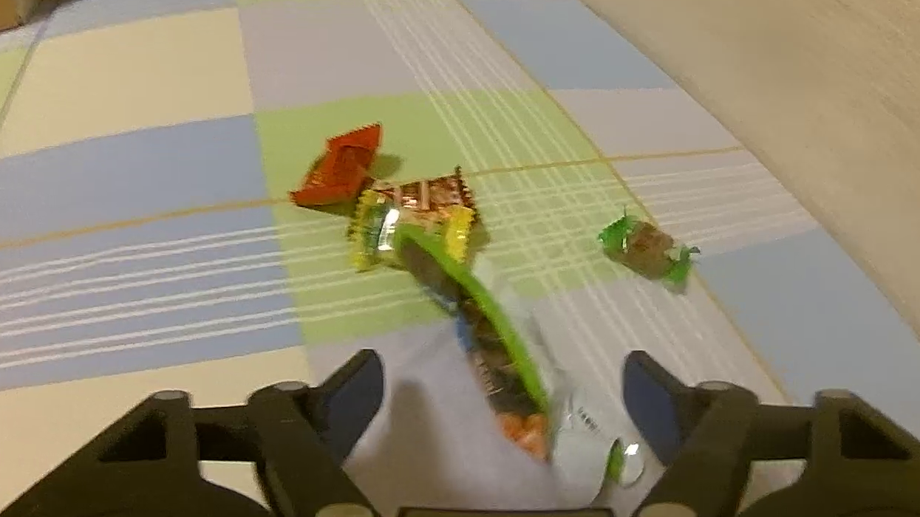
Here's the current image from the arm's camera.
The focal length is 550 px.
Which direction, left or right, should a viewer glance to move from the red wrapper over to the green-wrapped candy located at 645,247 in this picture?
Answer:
Right
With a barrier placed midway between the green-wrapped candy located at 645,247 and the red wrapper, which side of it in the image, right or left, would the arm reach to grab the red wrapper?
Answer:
Left
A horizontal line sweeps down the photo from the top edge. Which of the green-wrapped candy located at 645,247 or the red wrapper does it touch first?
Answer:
The red wrapper
